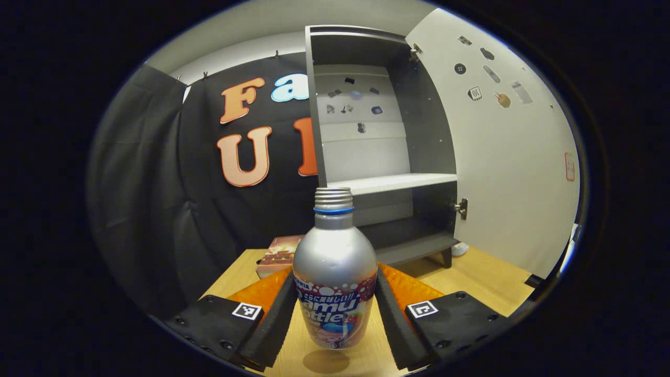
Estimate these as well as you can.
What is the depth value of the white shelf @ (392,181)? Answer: 37.4cm
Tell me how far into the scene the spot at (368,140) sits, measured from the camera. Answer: 62.6cm
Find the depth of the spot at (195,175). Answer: 68.7cm
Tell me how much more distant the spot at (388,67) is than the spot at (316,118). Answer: 26.5cm
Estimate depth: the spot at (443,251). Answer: 42.6cm
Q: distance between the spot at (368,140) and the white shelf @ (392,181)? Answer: 32.2cm
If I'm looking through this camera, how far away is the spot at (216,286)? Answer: 39.4cm
